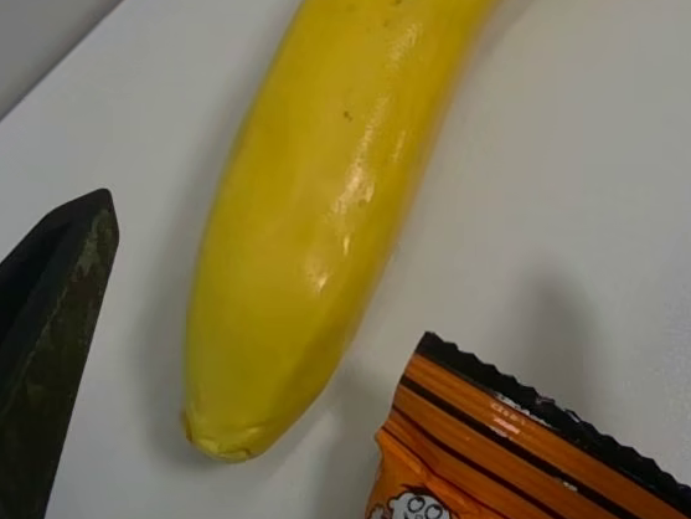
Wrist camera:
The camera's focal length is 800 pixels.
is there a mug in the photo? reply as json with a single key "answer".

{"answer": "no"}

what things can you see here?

there's a yellow banana, an orange and black snack packet, and a dark pointed gripper finger on a white surface.

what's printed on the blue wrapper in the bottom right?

the wrapper is actually orange and black, with stripes and part of a cartoon face on it.

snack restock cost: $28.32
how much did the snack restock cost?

the snack restock cost $28.32.

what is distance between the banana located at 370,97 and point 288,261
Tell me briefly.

Looks like 34 mm.

